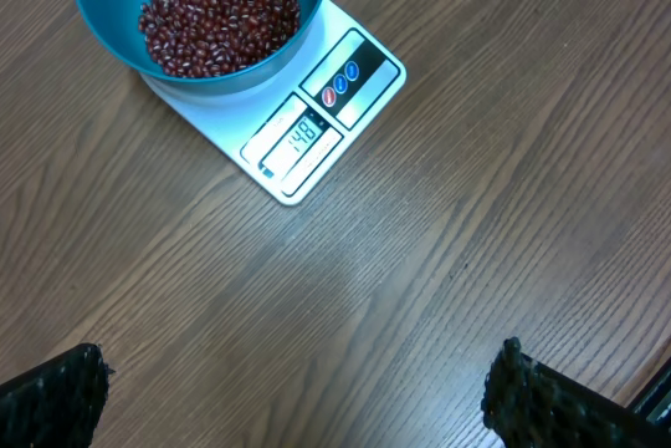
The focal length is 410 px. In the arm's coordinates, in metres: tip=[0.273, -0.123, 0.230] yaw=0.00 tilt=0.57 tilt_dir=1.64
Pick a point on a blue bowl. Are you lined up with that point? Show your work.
Blue bowl: at (112, 29)
Where the gripper would land: (313, 300)
Gap right in the picture ≈ -0.137 m
Gap up in the picture ≈ 0.185 m
Picture right, in the arm's axes = (cos(yaw), sin(yaw)) = (cos(0.00), sin(0.00)) = (1.000, 0.000)
Picture up, in the arm's axes = (-sin(yaw), cos(yaw)) = (0.000, 1.000)
Move = gap right × picture right + gap up × picture up = -0.137 × (1.000, 0.000) + 0.185 × (0.000, 1.000) = (-0.137, 0.185) m
Target = tip + move = (0.273, -0.123) + (-0.137, 0.185) = (0.136, 0.062) m
Distance to move = √((-0.137)² + 0.185²) = 0.230 m
Lined up (within 0.02 m)? 0.230 ≥ 0.02, so no
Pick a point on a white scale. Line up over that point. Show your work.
White scale: at (283, 126)
Where the gripper would land: (313, 300)
Gap right in the picture ≈ -0.025 m
Gap up in the picture ≈ 0.139 m
Picture right, in the arm's axes = (cos(yaw), sin(yaw)) = (cos(0.00), sin(0.00)) = (1.000, 0.000)
Picture up, in the arm's axes = (-sin(yaw), cos(yaw)) = (0.000, 1.000)
Move = gap right × picture right + gap up × picture up = -0.025 × (1.000, 0.000) + 0.139 × (0.000, 1.000) = (-0.025, 0.139) m
Target = tip + move = (0.273, -0.123) + (-0.025, 0.139) = (0.248, 0.016) m
Distance to move = √((-0.025)² + 0.139²) = 0.141 m
Lined up before the move (within 0.02 m)? 0.141 ≥ 0.02, so no
